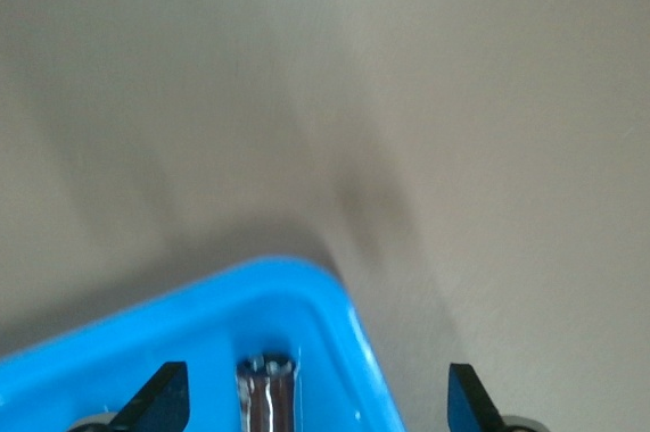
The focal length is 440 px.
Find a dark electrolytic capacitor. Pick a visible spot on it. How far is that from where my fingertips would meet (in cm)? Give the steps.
Where the fingertips would meet: pixel (318, 387), depth: about 16.4 cm
Dark electrolytic capacitor: pixel (268, 426), depth: about 20.6 cm
Ahead = object depth - fingertip depth = 20.6 - 16.4 = 4.2 cm
Right of the fingertips: about -2.6 cm
Down from the fingertips: about 3.4 cm
Distance = sqrt(ahead^2 + right^2 + down^2) = sqrt(4.2^2 + (-2.6)^2 + 3.4^2) = 6.0 cm
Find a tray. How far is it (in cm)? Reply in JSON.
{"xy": [365, 399], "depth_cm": 20.1}
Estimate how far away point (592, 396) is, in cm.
23.6
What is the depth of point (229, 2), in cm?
20.6
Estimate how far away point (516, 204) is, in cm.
22.1
